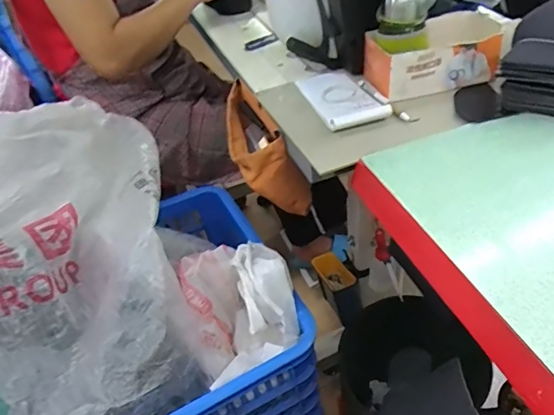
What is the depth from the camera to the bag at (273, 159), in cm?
77.9
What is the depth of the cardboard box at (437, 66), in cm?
70.2
